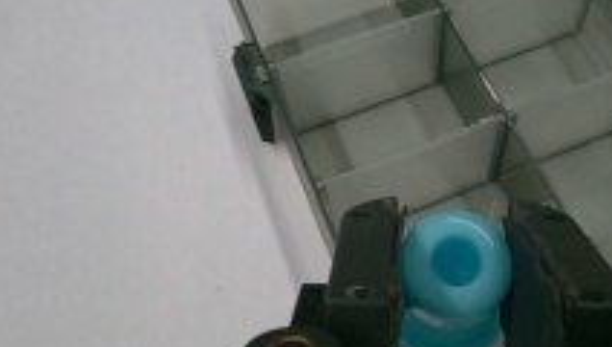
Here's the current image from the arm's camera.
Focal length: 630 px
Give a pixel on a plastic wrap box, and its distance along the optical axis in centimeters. not in view
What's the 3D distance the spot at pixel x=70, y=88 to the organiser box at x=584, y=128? roughly 20.7 cm
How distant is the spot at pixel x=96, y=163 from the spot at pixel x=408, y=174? roughly 12.7 cm
